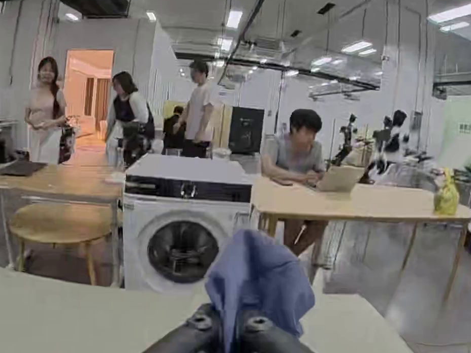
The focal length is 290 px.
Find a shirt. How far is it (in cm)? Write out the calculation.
Pixel: (279, 148)
Edge pixels: (264, 147), (322, 160)
Span in pixels = √((322 - 264)² + (160 - 147)²) = 59 px
True span ≈ 45.0 cm
Depth = focal length × true span / span in pixels = 290 × 45.0 / 59 = 221.2 cm
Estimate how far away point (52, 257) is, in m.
1.910
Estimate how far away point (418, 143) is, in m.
5.500
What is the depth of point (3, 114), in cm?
469.4
